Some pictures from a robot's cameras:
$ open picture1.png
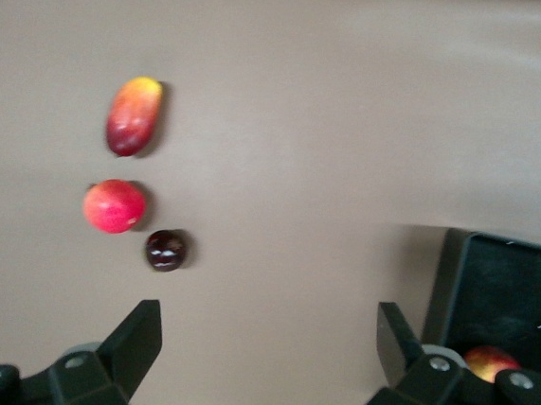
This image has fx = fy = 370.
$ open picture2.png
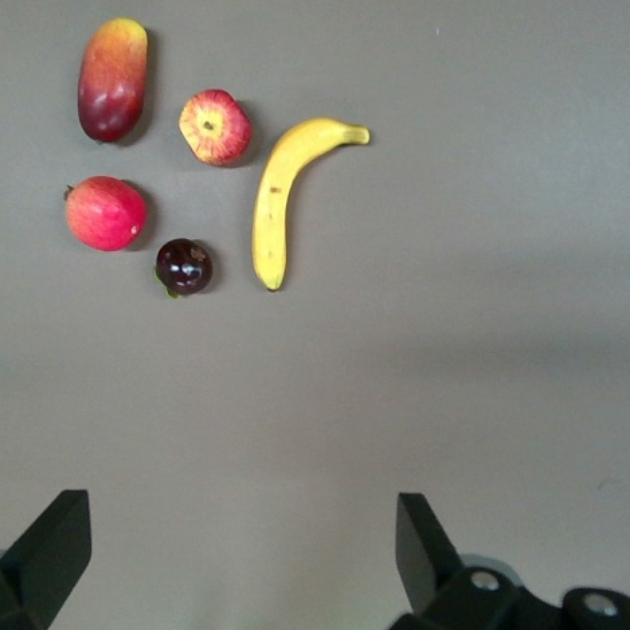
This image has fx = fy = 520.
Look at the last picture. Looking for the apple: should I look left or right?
Left.
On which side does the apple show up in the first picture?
Right.
